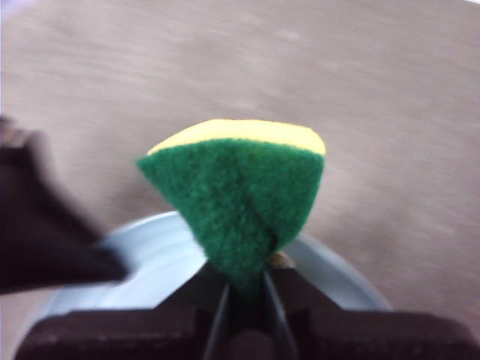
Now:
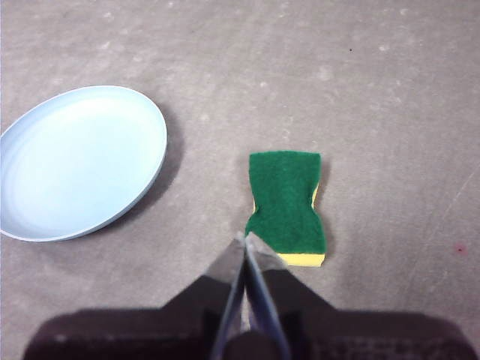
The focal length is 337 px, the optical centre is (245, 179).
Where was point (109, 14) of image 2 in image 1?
[256, 56]
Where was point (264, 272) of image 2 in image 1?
on the gripper
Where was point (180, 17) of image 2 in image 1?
[342, 84]
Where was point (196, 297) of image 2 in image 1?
on the gripper
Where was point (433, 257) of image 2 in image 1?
out of view
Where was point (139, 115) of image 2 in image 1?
hidden
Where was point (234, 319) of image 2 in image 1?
on the gripper
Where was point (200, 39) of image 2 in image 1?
[366, 125]
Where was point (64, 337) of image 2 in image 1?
on the gripper
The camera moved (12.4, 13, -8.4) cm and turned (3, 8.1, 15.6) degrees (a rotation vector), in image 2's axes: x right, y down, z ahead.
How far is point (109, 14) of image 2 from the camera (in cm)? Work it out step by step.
In image 1: (256, 56)
Lens distortion: small
With the camera's turn undone = (256, 56) rotated by (-3, -8.1, -15.6) degrees = (178, 82)
Disparity in x = 178 - 109 = 69 px
Pixels from centre = 178 - 245 = -67 px
Depth = (focal length * move right - pixels from centre * move ahead) / disparity = (337 * 12.4 - (-67) * (-8.4)) / 69 = (4178.8 - 562.8) / 69 = 3616 / 69 = 52.4 cm
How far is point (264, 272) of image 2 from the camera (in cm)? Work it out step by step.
In image 1: it moves with the camera, so can't triangulate
Estimated depth ≈ 9.8 cm
